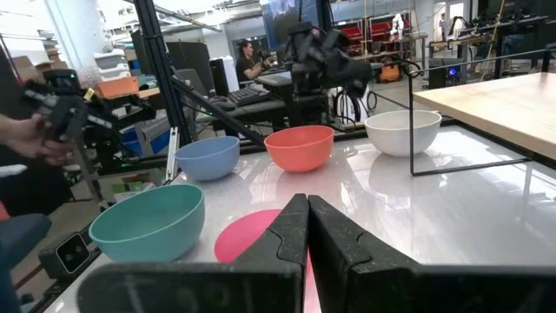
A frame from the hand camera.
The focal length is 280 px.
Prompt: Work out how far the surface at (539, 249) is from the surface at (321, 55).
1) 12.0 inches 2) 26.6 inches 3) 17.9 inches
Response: 3) 17.9 inches

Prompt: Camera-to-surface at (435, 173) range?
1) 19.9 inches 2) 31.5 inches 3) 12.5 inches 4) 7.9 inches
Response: 1) 19.9 inches

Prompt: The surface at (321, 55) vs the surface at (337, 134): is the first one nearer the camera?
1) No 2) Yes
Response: 2) Yes

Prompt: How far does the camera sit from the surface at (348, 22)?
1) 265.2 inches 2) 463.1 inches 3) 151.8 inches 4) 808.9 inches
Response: 3) 151.8 inches

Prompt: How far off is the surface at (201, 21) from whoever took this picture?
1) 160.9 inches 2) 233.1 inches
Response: 1) 160.9 inches

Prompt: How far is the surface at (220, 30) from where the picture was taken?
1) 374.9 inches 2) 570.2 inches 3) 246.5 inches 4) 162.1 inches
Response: 4) 162.1 inches

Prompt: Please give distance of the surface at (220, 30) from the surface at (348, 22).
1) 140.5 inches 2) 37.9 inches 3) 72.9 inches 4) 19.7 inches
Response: 3) 72.9 inches

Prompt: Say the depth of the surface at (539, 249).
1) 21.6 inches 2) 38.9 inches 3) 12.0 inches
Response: 3) 12.0 inches

